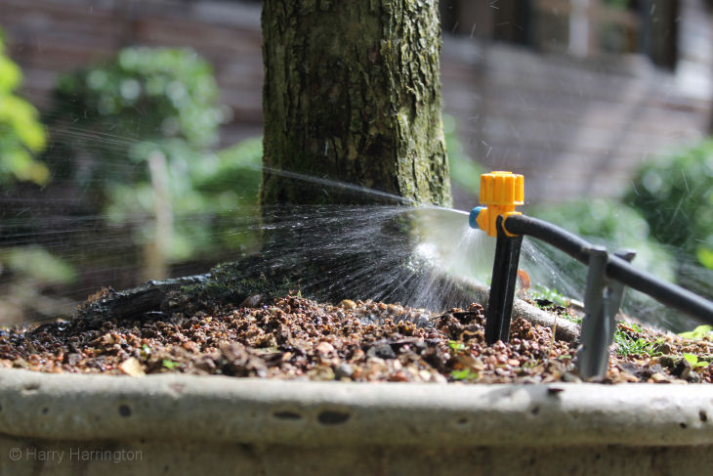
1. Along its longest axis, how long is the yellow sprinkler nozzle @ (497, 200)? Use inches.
1.3 inches
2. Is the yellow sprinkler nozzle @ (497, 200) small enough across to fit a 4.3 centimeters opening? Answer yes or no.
yes
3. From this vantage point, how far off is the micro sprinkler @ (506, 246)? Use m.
0.492 meters
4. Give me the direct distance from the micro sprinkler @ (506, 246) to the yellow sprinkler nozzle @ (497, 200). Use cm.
2.4 centimeters
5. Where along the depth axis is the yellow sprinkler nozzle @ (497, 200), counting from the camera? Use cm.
49.3 centimeters
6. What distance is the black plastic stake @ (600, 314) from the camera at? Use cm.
43.2 centimeters
